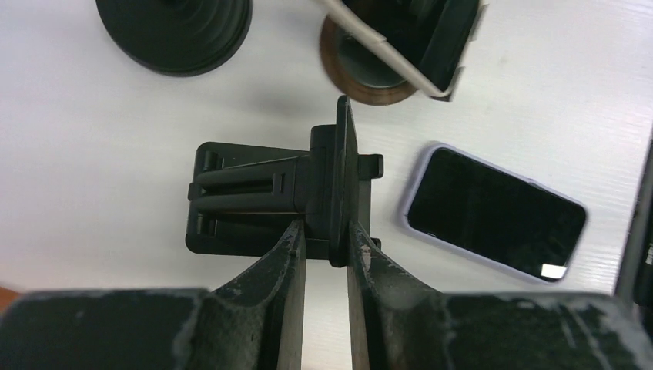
In the real world, how wide is the phone, in m? Digits only. -> 0.075
The phone — depth, in m? Digits only. -> 0.268
Okay, and how long is the phone, in m? Digits only. -> 0.147
